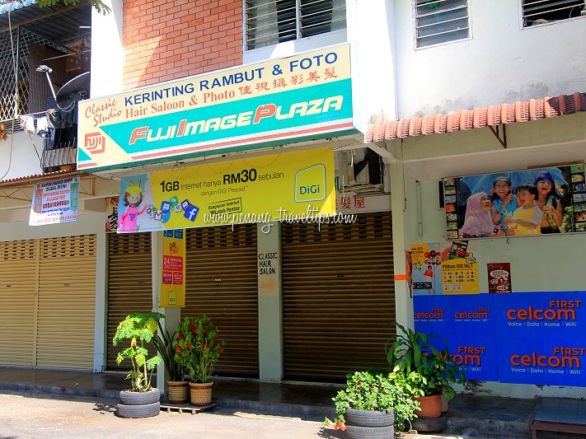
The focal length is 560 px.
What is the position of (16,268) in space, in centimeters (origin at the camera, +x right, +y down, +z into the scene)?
(-708, 126, 1428)

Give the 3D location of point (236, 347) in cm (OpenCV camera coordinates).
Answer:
(-114, 258, 1132)

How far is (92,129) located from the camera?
8694 millimetres

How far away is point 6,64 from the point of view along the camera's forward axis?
11.5 meters

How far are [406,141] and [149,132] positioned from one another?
374 centimetres

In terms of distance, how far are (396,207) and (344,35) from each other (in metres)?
2.52

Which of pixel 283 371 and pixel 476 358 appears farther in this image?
pixel 283 371

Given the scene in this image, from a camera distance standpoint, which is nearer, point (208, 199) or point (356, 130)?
point (356, 130)

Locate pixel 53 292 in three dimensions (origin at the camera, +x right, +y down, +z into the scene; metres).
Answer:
(-5.84, 1.79, 13.66)

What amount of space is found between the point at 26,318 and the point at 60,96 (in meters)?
6.23

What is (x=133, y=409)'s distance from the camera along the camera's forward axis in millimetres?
8443

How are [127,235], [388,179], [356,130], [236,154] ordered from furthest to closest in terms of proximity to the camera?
1. [127,235]
2. [388,179]
3. [236,154]
4. [356,130]

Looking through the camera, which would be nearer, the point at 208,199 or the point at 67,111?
the point at 208,199

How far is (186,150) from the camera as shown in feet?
25.6

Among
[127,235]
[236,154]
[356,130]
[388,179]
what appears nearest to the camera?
[356,130]

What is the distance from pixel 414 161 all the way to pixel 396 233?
3.81ft

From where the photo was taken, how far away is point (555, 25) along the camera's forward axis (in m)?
7.06

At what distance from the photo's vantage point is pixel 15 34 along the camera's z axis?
1113cm

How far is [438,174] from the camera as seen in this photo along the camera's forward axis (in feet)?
30.6

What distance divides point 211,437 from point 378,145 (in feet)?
14.4

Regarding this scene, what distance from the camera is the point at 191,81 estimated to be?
7917 millimetres

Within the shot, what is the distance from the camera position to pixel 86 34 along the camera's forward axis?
1148 cm

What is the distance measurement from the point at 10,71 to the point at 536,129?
1001 centimetres
